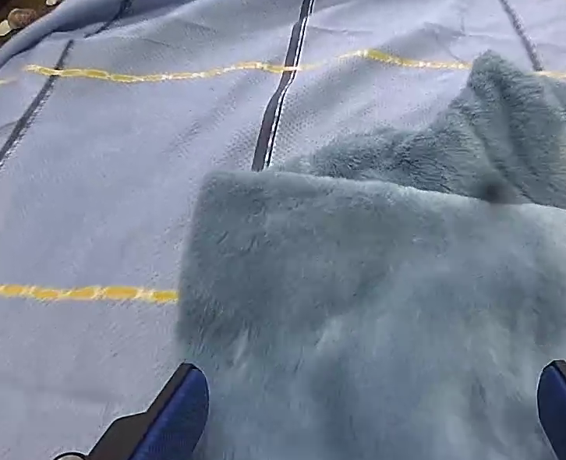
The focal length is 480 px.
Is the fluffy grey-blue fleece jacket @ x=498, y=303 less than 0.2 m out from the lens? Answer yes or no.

yes

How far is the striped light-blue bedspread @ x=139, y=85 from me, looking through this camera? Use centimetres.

about 28.4 cm

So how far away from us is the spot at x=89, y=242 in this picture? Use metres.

about 0.208 m

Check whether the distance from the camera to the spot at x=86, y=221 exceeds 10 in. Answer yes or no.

no

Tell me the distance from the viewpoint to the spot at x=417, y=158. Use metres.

about 0.192 m

